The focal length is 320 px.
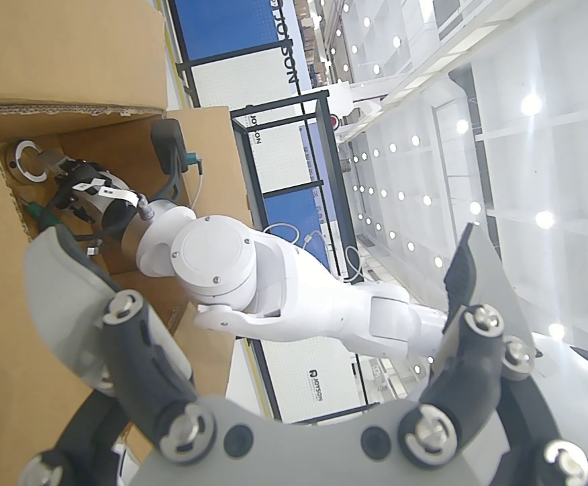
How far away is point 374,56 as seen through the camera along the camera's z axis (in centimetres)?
554.6

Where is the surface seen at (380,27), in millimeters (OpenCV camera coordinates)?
(1500, -3752, 5174)

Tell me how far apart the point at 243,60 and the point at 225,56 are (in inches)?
7.08

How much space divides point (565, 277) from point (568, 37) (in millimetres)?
2955

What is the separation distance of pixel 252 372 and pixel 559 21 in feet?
17.29

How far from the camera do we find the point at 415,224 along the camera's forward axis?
627.6 centimetres

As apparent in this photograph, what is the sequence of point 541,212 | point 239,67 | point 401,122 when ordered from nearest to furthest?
point 239,67 → point 541,212 → point 401,122

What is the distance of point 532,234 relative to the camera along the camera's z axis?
425.4 cm

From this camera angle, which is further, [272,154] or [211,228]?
[272,154]

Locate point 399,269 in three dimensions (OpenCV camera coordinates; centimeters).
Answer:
(215.4, 54.8, 652.6)

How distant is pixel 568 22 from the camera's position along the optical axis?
3173 millimetres

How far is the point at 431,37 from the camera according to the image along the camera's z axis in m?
4.28

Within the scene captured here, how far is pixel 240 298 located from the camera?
0.30 metres

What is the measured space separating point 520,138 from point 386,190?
284.3cm

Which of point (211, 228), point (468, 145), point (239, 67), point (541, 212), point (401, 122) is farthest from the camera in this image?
point (401, 122)

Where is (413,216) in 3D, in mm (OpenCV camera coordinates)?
(2375, -530, 6284)

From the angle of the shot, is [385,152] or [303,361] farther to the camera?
[385,152]

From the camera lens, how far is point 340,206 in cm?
117.4

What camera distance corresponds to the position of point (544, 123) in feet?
12.14

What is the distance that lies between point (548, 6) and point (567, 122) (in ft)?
4.57

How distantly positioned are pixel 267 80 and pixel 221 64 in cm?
45.9

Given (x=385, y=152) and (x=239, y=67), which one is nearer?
(x=239, y=67)

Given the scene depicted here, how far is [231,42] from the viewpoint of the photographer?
2.86 m
